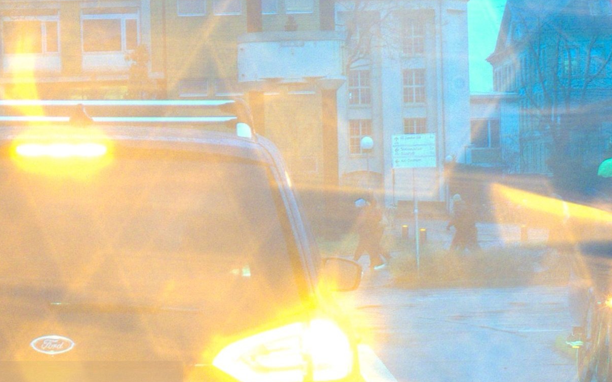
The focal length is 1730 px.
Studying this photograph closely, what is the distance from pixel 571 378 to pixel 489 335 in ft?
2.18

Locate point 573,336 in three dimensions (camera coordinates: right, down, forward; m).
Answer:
(1.94, 1.04, 12.58)

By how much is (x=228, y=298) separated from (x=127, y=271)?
0.29 metres

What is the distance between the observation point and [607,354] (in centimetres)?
1256

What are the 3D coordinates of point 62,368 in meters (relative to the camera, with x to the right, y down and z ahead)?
(-0.67, 0.48, 4.71)

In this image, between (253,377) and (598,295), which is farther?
(598,295)

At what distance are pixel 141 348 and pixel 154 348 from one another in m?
0.05

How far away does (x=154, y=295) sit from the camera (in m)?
4.76

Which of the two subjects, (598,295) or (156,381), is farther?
(598,295)

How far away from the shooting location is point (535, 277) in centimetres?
1272

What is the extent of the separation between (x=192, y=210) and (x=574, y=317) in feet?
26.7

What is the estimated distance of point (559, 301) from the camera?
12.6 meters

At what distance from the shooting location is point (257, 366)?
4.81m

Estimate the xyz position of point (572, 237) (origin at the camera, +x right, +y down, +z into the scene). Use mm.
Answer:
(1940, 335, 12663)

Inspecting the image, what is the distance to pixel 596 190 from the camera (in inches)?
496

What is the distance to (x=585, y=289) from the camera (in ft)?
41.3

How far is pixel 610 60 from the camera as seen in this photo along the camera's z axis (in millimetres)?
12521

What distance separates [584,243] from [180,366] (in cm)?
815

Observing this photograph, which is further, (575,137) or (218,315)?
(575,137)

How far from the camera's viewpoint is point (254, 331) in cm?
472

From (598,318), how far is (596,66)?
1.80 metres
